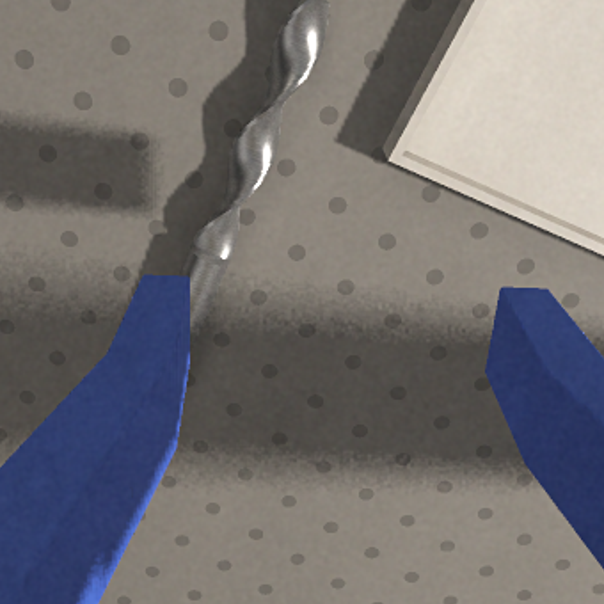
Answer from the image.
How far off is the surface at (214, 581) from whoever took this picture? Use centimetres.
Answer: The surface at (214, 581) sits about 29.0 cm away.
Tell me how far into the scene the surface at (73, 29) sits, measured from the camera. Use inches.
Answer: Its depth is about 8.0 in.
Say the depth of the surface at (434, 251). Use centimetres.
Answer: The camera is 23.5 cm from the surface at (434, 251).
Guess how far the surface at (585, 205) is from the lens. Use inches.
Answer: Estimated at 9.0 in.
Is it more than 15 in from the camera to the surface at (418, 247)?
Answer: No.
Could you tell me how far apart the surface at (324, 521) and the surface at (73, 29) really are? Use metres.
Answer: My estimate is 0.173 m.
